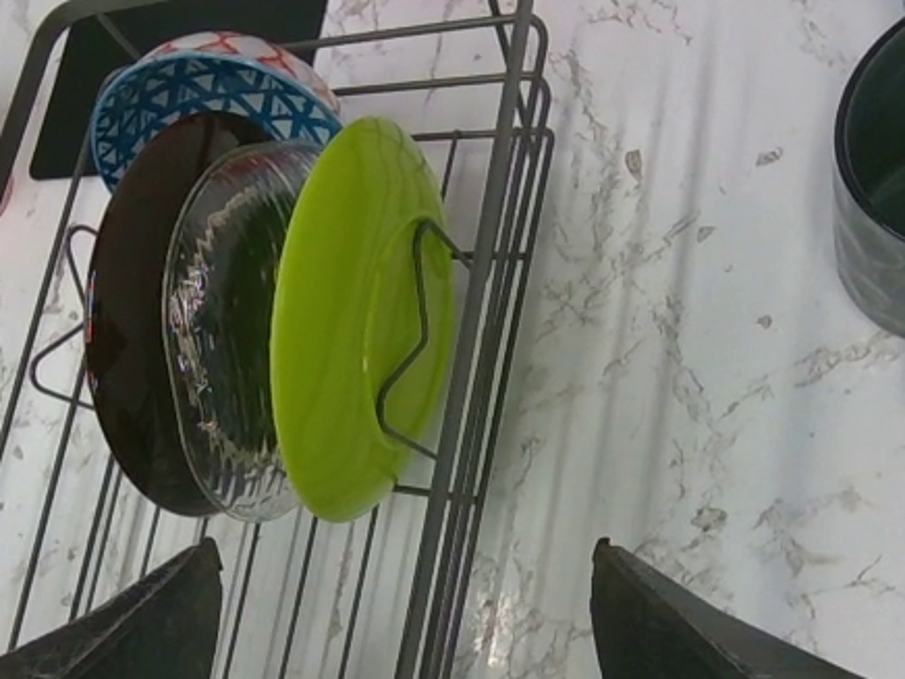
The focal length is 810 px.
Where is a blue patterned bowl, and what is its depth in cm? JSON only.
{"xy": [208, 71], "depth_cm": 31.1}
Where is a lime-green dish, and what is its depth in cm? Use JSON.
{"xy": [347, 300], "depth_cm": 26.0}
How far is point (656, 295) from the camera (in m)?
0.34
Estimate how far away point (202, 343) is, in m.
0.26
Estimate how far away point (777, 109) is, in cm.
33.9
